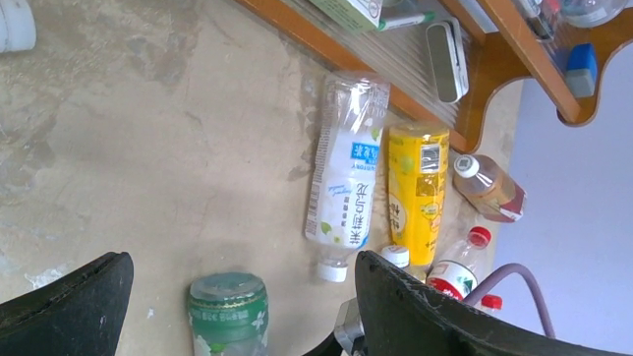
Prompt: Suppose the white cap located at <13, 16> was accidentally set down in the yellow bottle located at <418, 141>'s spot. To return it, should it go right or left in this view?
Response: Left

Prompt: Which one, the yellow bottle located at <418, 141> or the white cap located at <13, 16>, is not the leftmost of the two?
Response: The yellow bottle

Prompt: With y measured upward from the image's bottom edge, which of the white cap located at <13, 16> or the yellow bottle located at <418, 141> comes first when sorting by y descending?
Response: The white cap

